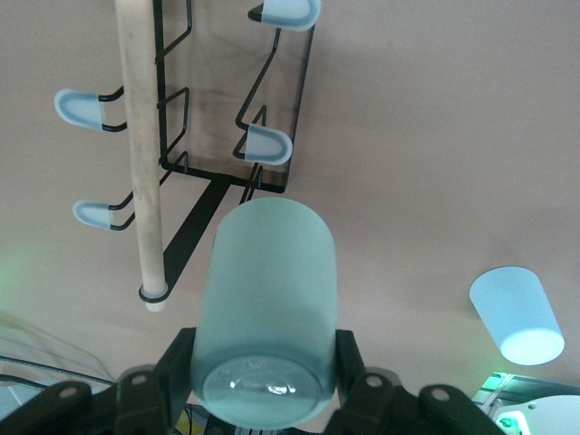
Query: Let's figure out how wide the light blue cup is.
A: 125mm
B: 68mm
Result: B
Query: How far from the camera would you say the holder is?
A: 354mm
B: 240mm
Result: A
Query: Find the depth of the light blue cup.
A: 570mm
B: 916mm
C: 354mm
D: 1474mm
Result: C
